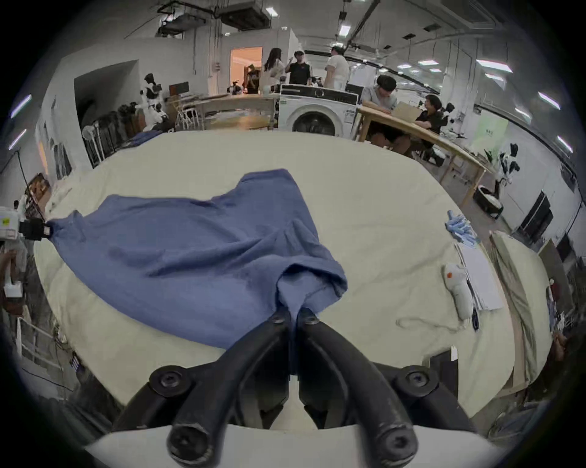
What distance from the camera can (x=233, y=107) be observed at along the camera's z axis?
1215 mm

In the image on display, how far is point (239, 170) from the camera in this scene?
477mm

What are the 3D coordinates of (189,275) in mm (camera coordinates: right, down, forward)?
(-154, 62, 224)

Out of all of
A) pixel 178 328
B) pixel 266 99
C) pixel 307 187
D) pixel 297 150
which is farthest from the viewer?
pixel 266 99

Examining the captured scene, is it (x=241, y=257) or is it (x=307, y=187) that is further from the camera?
(x=307, y=187)

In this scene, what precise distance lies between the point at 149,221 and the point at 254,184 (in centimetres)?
24.9

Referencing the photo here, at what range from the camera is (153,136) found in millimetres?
795

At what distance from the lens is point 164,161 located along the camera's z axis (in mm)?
521

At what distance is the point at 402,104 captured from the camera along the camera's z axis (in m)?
1.106

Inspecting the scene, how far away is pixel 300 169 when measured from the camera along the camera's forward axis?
0.507 metres

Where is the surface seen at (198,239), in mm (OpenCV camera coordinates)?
(-152, 8, 254)

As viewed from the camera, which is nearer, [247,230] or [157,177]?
[247,230]

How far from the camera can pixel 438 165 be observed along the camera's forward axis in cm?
279.3

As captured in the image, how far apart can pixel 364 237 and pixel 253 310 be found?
25.4cm

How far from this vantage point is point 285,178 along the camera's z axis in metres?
0.415

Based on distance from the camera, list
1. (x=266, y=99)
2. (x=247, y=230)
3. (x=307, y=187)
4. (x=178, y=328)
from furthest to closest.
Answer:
(x=266, y=99), (x=307, y=187), (x=247, y=230), (x=178, y=328)

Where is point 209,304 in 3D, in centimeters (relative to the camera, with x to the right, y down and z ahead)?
(-10.1, 8.6, 18.5)

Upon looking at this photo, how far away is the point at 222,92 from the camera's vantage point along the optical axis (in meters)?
4.406

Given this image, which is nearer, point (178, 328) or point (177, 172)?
point (178, 328)

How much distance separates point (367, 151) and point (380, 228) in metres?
0.578

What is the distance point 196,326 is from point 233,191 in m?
0.294

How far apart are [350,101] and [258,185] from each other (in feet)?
3.906

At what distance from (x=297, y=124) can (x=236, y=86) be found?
2.590 meters
